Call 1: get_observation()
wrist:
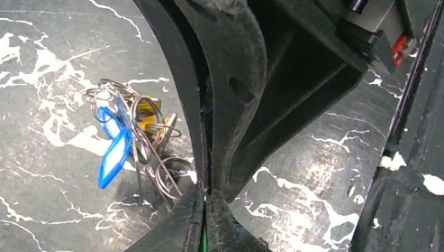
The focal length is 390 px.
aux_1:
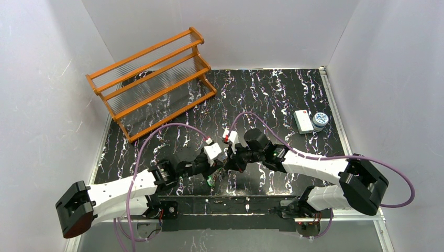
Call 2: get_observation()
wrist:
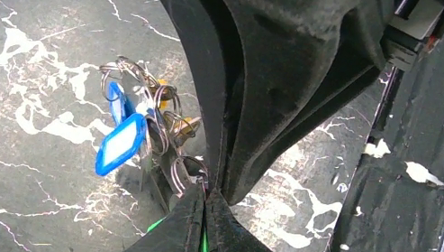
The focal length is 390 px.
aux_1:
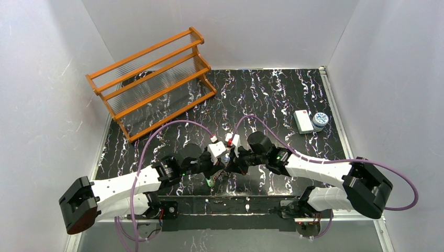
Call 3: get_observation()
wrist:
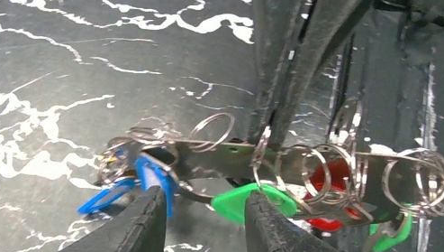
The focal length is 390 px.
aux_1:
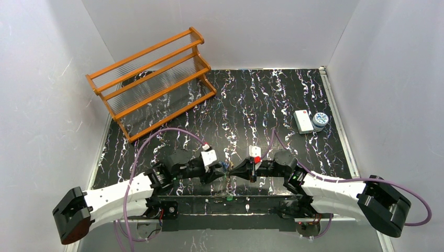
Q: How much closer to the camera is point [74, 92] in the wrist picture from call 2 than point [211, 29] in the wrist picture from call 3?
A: 6.3 cm.
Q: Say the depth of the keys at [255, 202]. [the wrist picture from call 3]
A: 12.5 cm.
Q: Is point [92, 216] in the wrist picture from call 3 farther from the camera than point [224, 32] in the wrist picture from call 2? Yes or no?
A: Yes.
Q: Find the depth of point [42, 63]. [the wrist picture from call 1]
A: 27.4 cm.
